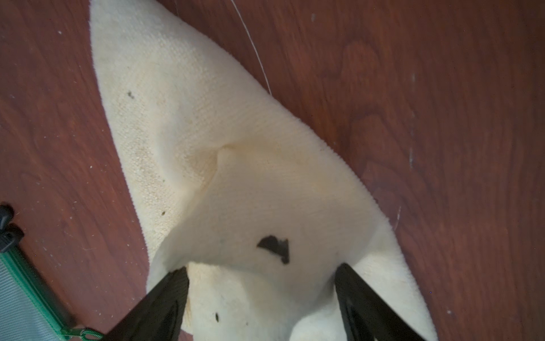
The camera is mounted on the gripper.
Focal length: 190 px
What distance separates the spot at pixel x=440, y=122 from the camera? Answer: 3.6 inches
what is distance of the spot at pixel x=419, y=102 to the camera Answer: 3.6 inches
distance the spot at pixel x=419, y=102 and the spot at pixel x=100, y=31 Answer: 6.5 inches
